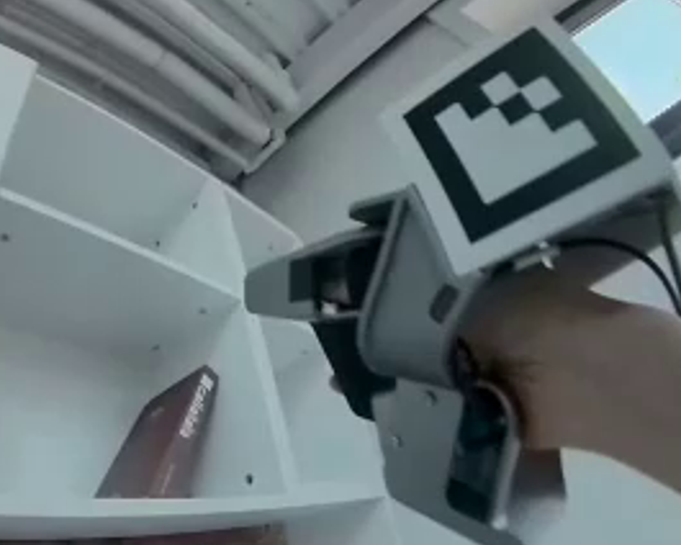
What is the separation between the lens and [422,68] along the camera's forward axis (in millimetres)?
1463

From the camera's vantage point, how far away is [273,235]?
94.4 cm

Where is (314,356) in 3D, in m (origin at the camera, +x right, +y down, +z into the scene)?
(-0.049, 0.173, 0.814)

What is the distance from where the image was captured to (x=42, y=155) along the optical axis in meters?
0.55

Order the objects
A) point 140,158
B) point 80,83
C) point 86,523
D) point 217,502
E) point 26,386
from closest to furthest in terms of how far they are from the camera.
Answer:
1. point 86,523
2. point 217,502
3. point 26,386
4. point 140,158
5. point 80,83

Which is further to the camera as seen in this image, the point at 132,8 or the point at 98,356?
the point at 132,8

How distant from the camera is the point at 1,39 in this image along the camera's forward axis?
829mm

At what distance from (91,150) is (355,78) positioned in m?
1.28

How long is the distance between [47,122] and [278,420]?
24.11 inches

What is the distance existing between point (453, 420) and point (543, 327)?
43mm

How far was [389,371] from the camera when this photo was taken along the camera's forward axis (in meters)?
0.14

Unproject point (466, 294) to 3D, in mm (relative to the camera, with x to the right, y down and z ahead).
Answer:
(37, 6, 121)

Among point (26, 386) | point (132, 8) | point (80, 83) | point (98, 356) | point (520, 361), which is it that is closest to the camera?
point (520, 361)

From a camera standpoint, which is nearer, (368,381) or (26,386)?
(368,381)

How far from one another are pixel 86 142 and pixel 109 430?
508 mm

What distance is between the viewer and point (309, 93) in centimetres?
156.8

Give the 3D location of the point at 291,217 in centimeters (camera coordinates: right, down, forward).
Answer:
(-18.1, -21.5, 153.0)

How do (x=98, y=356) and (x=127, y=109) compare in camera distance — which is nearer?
(x=98, y=356)

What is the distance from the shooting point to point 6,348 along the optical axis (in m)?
0.41

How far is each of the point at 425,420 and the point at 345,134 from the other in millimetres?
1515

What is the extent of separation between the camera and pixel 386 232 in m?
0.15

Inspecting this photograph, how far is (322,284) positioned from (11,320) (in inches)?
20.57

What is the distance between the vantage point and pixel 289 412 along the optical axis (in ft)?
2.57
